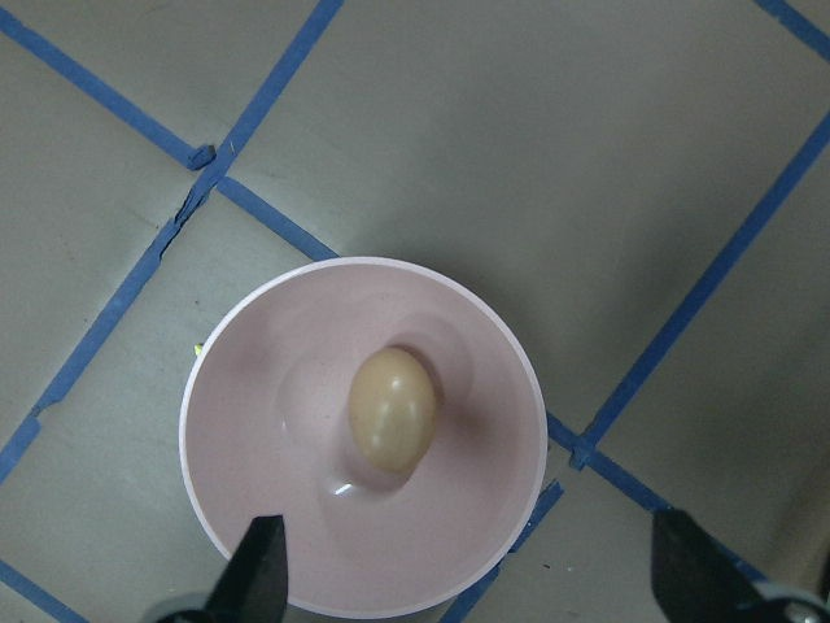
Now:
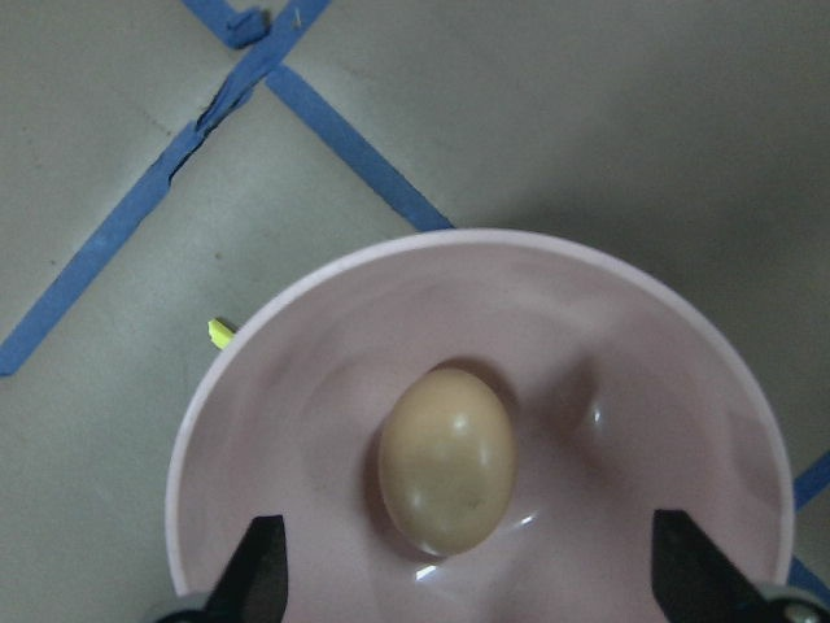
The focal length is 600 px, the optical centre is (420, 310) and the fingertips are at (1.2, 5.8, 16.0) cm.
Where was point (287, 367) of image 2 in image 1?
[251, 361]
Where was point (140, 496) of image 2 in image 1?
[156, 477]
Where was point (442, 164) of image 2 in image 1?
[336, 225]
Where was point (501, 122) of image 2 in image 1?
[369, 194]
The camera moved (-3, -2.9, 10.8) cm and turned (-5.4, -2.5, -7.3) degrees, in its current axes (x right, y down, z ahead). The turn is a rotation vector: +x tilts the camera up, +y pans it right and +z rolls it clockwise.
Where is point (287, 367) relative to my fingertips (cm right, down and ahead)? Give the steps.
Same point in image 1: (251, 361)
Lens distortion: small
With the camera's turn undone = (251, 361) rotated by (5.4, 2.5, 7.3) degrees = (278, 284)
Disparity in y = 284 − 367 = -83 px
Pixels from centre = 284 − 310 = -26 px
Depth = (focal length × move down − pixels from centre × move ahead) ÷ disparity = (600 × (-2.9) − (-26) × 10.8) ÷ (-83) = (-1740 − (-280.8)) ÷ (-83) = -1459.2 ÷ (-83) = 17.6 cm
Right of the camera = (x − centre x) × depth ÷ focal length = (287 − 420) × 17.6 ÷ 600 = -3.9 cm
Down from the camera = (y − centre y) × depth ÷ focal length = (367 − 310) × 17.6 ÷ 600 = 1.7 cm
From the fingertips = (right, down, depth) − fingertips = (-3.9, 1.7, 17.6) − (1.2, 5.8, 16.0) = (-5.1, -4.1, 1.6) cm
Would the fingertips close on that exact spot? no
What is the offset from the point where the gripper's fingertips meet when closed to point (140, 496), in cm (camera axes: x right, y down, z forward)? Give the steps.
Same point in image 1: (156, 477)
Lens distortion: small
With the camera's turn undone = (156, 477) rotated by (5.4, 2.5, 7.3) degrees = (176, 383)
Disparity in y = 383 − 496 = -113 px
Pixels from centre = 383 − 310 = 73 px
Depth = (focal length × move down − pixels from centre × move ahead) ÷ disparity = (600 × (-2.9) − 73 × 10.8) ÷ (-113) = (-1740 − 788.4) ÷ (-113) = -2528.4 ÷ (-113) = 22.4 cm
Right of the camera = (x − centre x) × depth ÷ focal length = (140 − 420) × 22.4 ÷ 600 = -10.5 cm
Down from the camera = (y − centre y) × depth ÷ focal length = (496 − 310) × 22.4 ÷ 600 = 6.9 cm
From the fingertips = (right, down, depth) − fingertips = (-10.5, 6.9, 22.4) − (1.2, 5.8, 16.0) = (-11.7, 1.1, 6.4) cm
Would the fingertips close on that exact spot? no
